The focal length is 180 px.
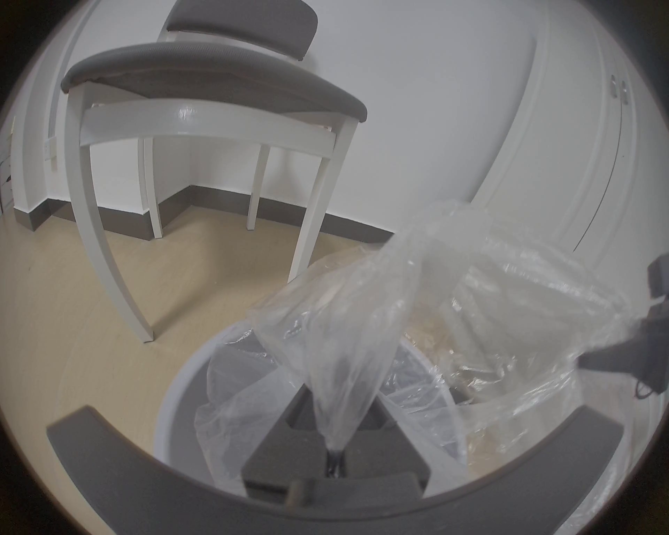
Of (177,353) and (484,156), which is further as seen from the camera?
(484,156)

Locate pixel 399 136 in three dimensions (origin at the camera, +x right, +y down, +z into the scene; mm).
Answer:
(253, -510, 582)

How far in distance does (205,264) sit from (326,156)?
1.432ft

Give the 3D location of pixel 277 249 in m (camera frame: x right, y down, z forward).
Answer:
(-0.198, -0.064, 0.607)

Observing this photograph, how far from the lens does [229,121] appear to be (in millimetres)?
140

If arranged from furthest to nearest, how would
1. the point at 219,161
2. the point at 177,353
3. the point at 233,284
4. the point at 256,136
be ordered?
the point at 219,161 > the point at 233,284 > the point at 177,353 > the point at 256,136

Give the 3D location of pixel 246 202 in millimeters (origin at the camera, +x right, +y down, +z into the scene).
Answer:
(-362, -270, 672)

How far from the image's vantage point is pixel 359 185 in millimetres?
702

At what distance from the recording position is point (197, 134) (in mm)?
130

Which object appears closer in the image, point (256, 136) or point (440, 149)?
point (256, 136)

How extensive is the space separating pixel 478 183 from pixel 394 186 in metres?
0.49

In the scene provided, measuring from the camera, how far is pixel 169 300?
325 mm

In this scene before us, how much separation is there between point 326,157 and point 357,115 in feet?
0.24

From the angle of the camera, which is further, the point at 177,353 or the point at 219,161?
the point at 219,161

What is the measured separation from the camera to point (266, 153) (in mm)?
479

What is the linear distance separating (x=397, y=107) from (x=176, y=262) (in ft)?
2.95

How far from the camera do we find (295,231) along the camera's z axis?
0.74 m

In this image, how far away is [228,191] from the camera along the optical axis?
0.63m

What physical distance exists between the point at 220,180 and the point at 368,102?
24.79 inches

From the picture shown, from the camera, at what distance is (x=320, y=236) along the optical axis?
78.2cm

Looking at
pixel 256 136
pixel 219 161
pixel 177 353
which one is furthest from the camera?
pixel 219 161

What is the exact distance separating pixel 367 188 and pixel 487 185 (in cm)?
47.0

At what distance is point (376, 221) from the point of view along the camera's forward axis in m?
0.82
